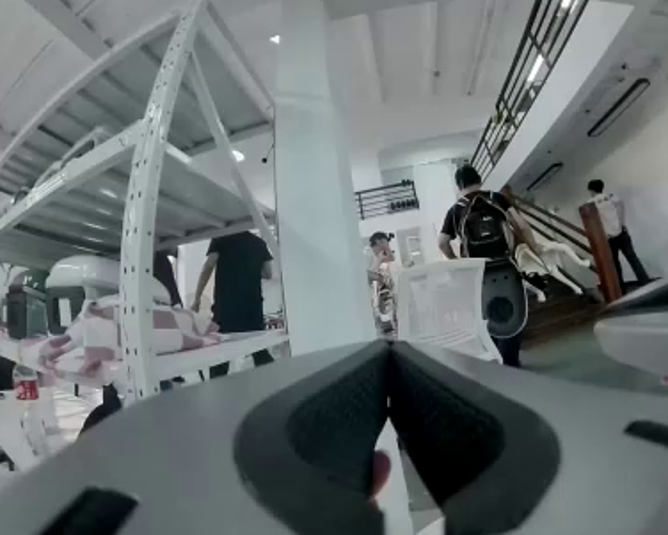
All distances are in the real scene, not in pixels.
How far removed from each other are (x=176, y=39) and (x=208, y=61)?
0.864 ft

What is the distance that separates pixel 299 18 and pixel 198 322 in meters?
1.28

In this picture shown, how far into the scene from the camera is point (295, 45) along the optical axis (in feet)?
2.92

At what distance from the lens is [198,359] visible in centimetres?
52.2

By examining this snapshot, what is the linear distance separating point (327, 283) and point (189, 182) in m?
0.46

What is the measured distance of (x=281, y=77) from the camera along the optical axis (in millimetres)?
884

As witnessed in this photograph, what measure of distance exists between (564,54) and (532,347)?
321.7cm

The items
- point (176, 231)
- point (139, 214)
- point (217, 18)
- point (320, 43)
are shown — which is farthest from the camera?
point (176, 231)

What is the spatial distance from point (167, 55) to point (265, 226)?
52.5cm

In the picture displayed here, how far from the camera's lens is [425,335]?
42.70 inches

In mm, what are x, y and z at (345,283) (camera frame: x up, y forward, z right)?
(-45, 750, 31)

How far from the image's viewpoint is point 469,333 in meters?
1.14

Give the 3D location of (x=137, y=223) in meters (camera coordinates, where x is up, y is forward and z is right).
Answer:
(0.058, 0.392, -0.317)

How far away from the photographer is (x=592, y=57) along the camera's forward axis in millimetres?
1330

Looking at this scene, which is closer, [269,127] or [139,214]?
[139,214]

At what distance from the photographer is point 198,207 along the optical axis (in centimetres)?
84.0

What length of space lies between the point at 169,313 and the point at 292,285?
32.8 cm

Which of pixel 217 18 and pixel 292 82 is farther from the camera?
pixel 292 82

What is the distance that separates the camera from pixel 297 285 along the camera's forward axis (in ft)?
2.58

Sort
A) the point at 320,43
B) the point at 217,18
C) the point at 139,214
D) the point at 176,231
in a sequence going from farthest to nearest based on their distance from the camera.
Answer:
the point at 176,231 → the point at 320,43 → the point at 217,18 → the point at 139,214

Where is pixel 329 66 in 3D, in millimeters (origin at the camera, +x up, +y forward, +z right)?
(770, 864, -44)

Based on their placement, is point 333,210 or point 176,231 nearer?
point 333,210

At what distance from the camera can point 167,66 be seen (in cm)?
43.4
